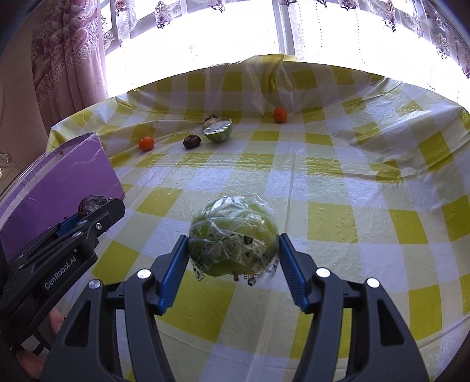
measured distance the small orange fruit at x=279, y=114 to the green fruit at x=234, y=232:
0.40 metres
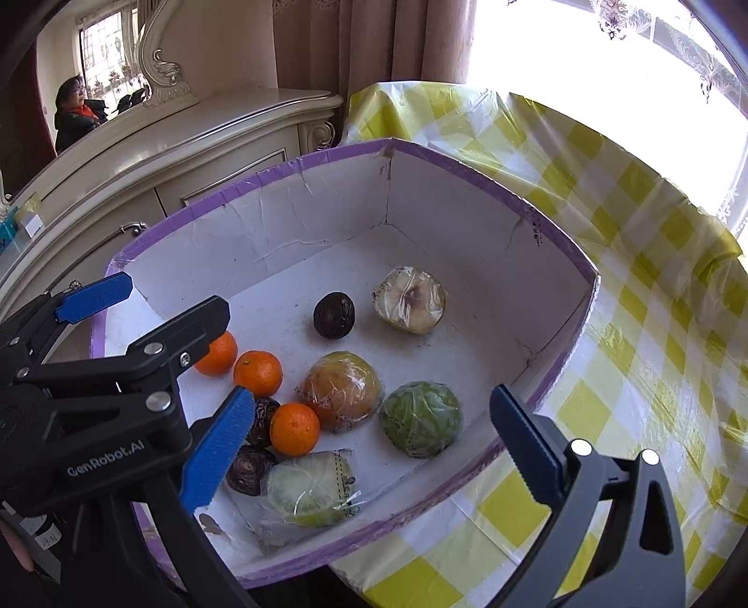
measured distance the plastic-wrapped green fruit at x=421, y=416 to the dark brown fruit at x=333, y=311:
0.12 metres
